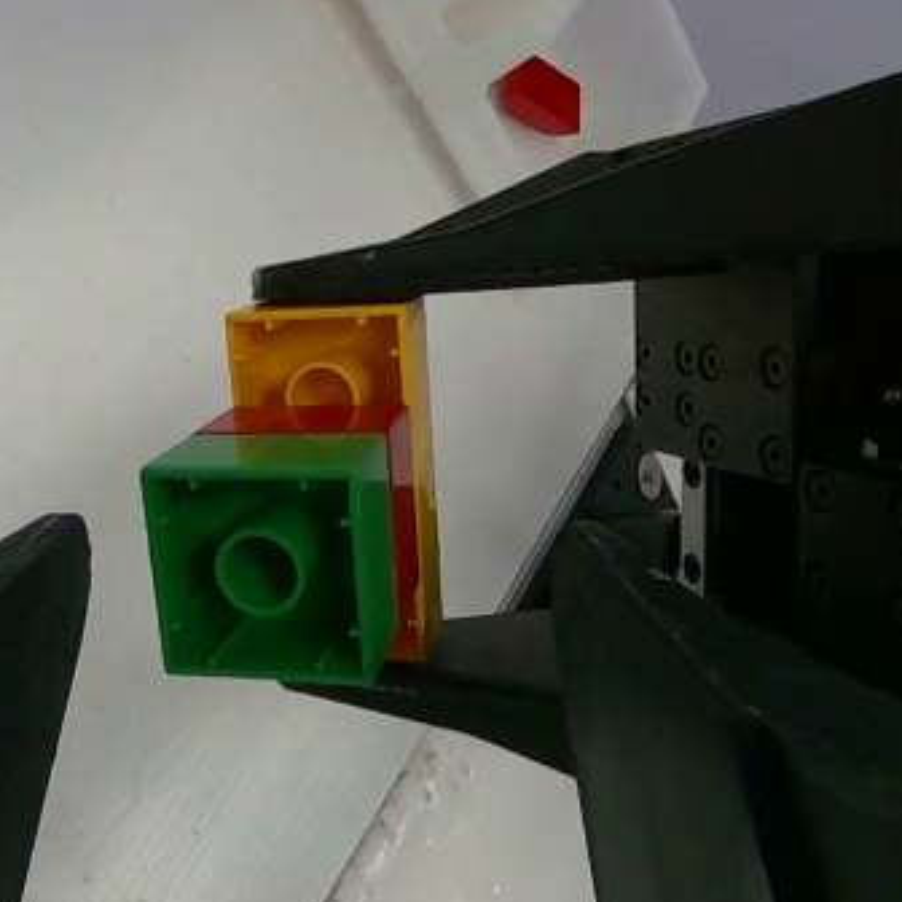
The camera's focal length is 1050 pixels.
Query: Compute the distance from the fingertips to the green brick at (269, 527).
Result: 6 mm.
